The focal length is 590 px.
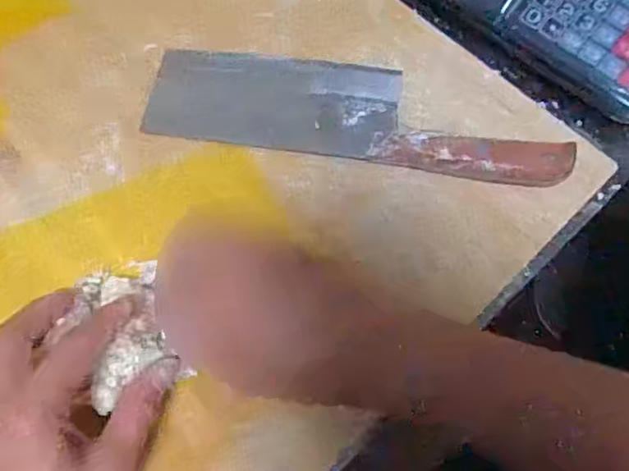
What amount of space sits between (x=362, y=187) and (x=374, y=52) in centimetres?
12.3

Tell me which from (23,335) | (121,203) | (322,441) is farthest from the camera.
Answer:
(121,203)

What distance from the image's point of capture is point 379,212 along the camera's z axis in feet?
1.29

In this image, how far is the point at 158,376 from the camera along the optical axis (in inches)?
12.20

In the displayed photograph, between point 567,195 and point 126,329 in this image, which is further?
point 567,195

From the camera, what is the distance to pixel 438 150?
40.1 centimetres

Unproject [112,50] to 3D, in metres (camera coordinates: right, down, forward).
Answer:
(-0.154, -0.142, 0.454)

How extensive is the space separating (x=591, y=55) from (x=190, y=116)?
0.30 m

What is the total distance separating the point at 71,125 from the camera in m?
0.43

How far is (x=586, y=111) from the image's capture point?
0.46 m

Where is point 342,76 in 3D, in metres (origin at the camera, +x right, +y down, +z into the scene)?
(0.021, -0.120, 0.448)

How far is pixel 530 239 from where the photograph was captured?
1.332 feet

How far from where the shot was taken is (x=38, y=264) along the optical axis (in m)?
0.39

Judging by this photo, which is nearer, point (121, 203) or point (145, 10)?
point (121, 203)

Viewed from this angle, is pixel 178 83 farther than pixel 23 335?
Yes

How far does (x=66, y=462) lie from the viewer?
264 mm

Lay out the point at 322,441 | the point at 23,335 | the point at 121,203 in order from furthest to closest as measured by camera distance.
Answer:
1. the point at 121,203
2. the point at 322,441
3. the point at 23,335

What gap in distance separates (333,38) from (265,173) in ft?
0.44

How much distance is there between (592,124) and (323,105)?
0.21 metres

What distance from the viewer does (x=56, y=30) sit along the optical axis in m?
0.46

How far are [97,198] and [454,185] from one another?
0.805ft

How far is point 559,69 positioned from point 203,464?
1.249ft

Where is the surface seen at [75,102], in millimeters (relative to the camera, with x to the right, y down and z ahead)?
(-176, -97, 436)
